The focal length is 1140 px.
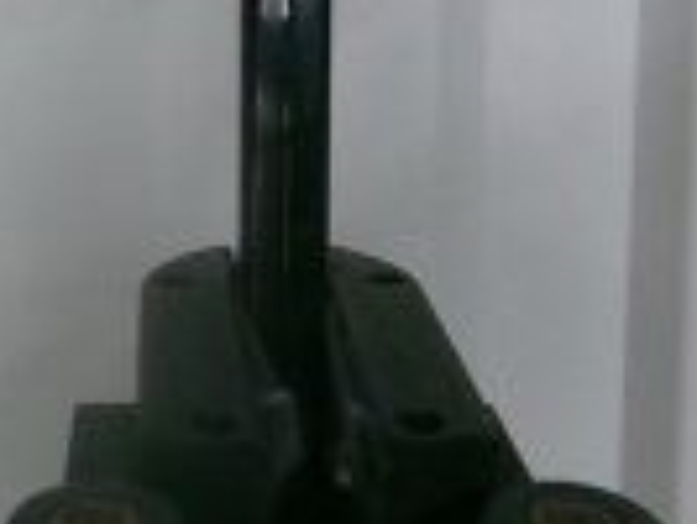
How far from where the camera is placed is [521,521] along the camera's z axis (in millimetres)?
77

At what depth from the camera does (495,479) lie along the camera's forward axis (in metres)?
0.08

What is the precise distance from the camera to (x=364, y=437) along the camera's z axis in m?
0.08

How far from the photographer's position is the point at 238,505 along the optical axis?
0.08 metres

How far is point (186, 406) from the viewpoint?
0.08m
